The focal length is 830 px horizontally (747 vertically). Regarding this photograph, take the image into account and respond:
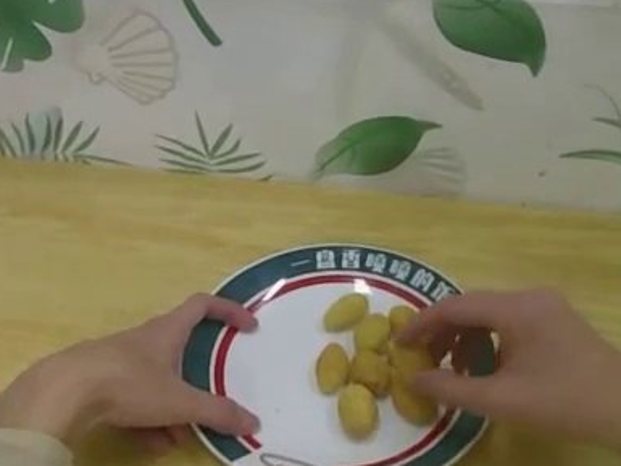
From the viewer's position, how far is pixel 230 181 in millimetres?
691

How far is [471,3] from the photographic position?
518mm

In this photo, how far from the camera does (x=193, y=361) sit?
21.43 inches

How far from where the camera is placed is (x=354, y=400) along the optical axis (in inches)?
20.16

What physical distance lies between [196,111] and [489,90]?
0.226 m

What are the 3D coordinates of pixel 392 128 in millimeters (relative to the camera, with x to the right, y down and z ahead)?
(62, -88, 623)

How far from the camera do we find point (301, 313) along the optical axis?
22.70 inches

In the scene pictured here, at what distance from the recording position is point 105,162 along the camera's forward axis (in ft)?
2.323

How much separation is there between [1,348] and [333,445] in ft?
0.788

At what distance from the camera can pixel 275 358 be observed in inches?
21.88

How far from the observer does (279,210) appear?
0.670 metres

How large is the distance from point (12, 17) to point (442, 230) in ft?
1.196

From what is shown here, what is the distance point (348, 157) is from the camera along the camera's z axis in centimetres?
65.0

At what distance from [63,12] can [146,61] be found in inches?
2.73

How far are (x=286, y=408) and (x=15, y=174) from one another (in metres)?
0.340

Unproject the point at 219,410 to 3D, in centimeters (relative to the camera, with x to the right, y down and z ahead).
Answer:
(-5.1, 11.0, 49.7)

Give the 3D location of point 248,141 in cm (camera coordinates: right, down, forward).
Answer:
(-4.9, -8.1, 65.9)
